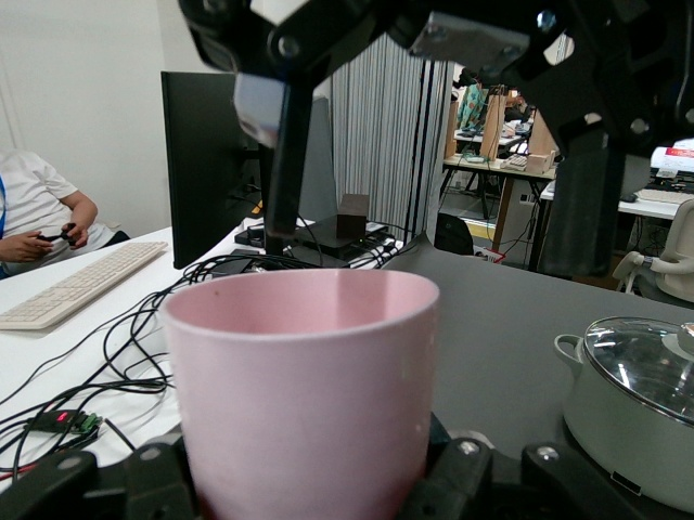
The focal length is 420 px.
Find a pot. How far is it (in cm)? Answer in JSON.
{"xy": [630, 401], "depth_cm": 48.6}
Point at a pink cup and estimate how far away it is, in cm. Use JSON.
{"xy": [305, 367], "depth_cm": 8.6}
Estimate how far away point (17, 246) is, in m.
1.251
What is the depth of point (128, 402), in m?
0.633
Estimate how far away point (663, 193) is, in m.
2.079
